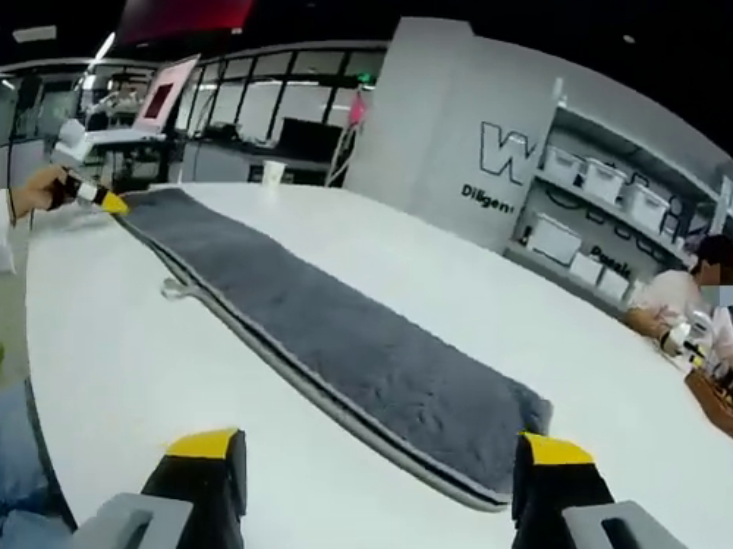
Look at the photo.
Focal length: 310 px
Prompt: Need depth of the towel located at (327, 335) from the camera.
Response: 29 cm

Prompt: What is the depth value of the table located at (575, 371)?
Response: 39 cm

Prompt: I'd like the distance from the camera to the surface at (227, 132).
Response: 270 cm

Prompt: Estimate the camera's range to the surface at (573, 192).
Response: 169 cm

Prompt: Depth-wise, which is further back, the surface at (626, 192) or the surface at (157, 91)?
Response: the surface at (626, 192)

